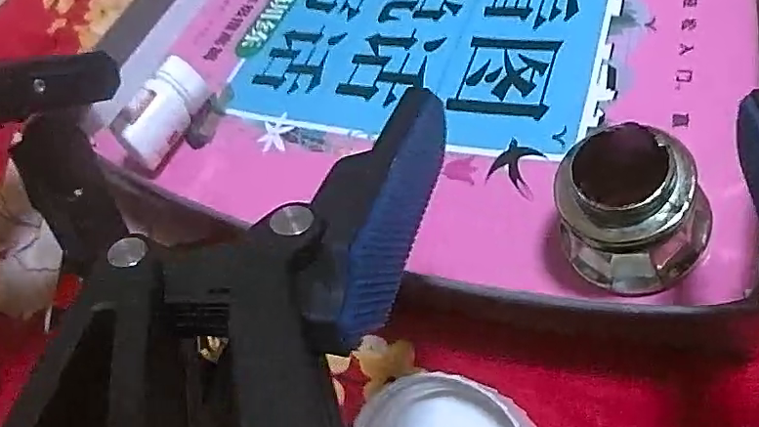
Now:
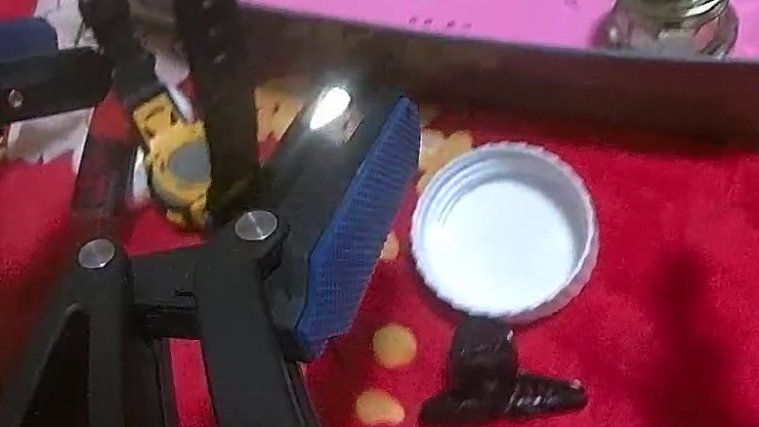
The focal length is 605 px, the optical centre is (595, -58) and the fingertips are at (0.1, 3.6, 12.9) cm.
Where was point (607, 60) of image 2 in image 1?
[537, 307]
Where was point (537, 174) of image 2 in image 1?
[480, 400]
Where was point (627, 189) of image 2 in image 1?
[581, 413]
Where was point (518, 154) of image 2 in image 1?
[457, 382]
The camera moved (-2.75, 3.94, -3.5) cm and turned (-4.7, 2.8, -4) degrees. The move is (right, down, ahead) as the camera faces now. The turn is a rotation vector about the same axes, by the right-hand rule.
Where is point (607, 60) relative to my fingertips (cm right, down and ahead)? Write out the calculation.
Same point in image 1: (537, 307)
Lens distortion: too large to triangulate
Depth: about 15.9 cm
Right of the camera = (x - centre x) * depth / focal length = (607 - 595) * 15.9 / 605 = 0.3 cm
Down from the camera = (y - centre y) * depth / focal length = (60 - (-58)) * 15.9 / 605 = 3.1 cm
From the fingertips = (right, down, depth) - fingertips = (0.3, 3.1, 15.9) - (0.1, 3.6, 12.9) = (0.2, -0.5, 3.0) cm
Between the fingers? no
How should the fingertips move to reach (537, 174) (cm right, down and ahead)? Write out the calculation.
Same point in image 1: (480, 400)
Lens distortion: too large to triangulate
Depth: about 16.3 cm
Right of the camera: about -1.7 cm
Down from the camera: about 6.6 cm
From the fingertips = (right, down, depth) - fingertips = (-1.7, 6.6, 16.3) - (0.1, 3.6, 12.9) = (-1.8, 3.0, 3.4) cm
Between the fingers? no
